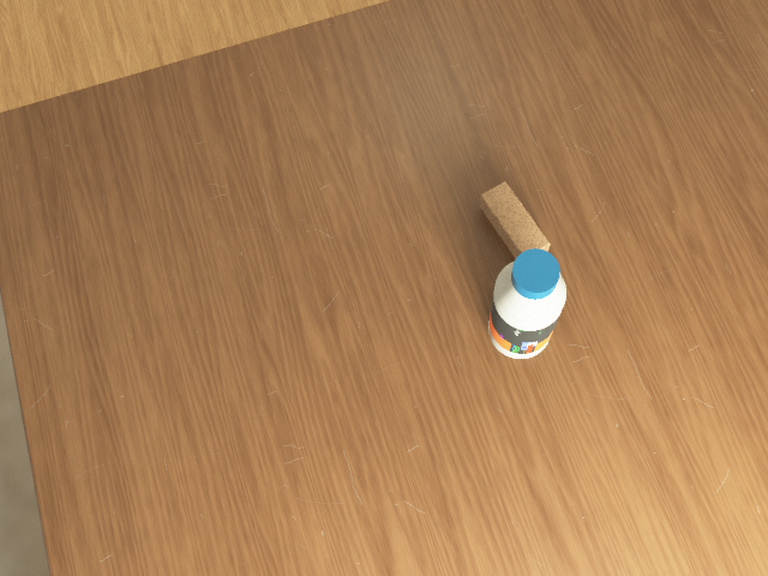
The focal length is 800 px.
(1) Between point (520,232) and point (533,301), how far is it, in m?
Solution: 0.122
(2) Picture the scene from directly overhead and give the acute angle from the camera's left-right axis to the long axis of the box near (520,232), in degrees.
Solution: 60
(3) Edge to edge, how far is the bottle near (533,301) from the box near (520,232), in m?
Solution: 0.026
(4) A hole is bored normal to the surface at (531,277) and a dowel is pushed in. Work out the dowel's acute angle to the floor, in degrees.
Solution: 90
